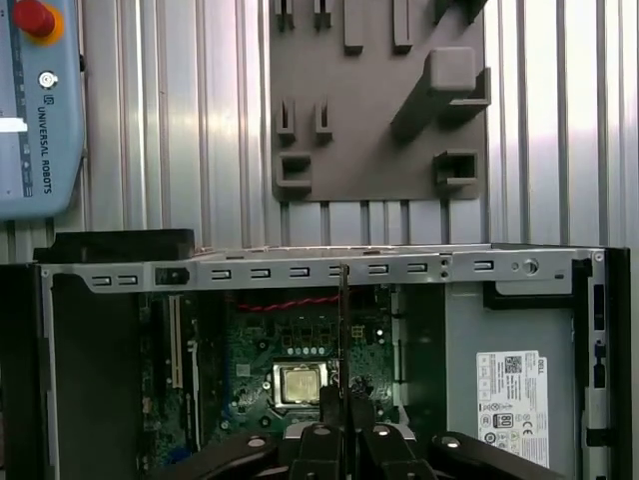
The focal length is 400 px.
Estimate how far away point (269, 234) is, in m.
0.391
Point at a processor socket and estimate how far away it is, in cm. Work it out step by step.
Position in the image: (298, 380)
Edge pixels: (300, 361), (300, 408)
Apparent span = 408 − 361 = 47 px
Real span ≈ 4.5 cm
Depth = focal length × real span / apparent span = 400 × 4.5 / 47 = 38.3 cm
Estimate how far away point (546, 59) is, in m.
0.387
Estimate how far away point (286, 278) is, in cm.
22.2
